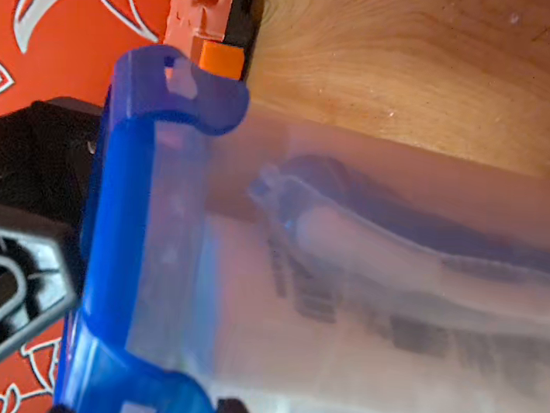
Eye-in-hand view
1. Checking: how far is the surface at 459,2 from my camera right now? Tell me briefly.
Roughly 24.2 centimeters from the viewpoint.
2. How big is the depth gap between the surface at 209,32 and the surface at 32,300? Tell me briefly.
I'd say 34.4 centimeters.
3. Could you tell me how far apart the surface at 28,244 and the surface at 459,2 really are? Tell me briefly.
It comes to 20.7 centimeters.
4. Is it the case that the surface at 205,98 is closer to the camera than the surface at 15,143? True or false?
true
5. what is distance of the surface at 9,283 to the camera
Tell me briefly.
Roughly 12.1 centimeters.
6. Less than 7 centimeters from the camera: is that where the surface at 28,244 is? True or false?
false
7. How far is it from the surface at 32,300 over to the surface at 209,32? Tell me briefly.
Just about 38.3 centimeters.
